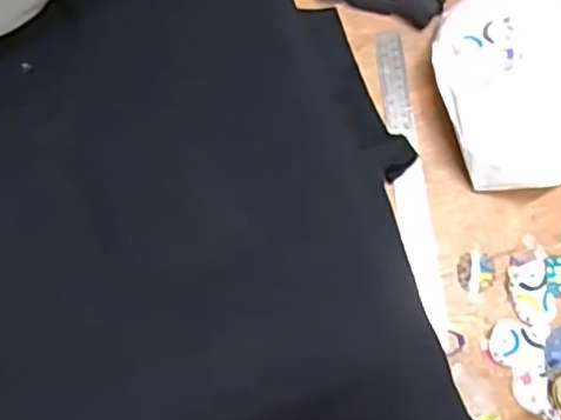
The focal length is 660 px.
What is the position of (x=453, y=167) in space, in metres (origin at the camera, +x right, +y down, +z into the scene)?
(0.174, -0.039, 0.678)

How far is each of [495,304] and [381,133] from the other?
20.0 cm

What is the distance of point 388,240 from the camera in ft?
1.930

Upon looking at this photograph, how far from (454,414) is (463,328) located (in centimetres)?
10.0

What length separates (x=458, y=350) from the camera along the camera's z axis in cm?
63.0

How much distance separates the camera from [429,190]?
662 millimetres

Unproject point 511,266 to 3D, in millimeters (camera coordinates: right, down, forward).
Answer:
(224, 58, 641)

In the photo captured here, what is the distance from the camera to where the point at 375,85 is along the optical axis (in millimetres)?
695

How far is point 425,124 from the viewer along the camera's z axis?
0.687 meters

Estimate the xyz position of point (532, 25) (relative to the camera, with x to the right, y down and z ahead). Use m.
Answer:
(0.243, -0.173, 0.674)

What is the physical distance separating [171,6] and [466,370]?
0.439m

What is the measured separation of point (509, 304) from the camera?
0.634 m

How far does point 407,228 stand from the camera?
2.166 feet

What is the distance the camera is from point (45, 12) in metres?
0.612

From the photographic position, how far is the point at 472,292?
2.119 feet
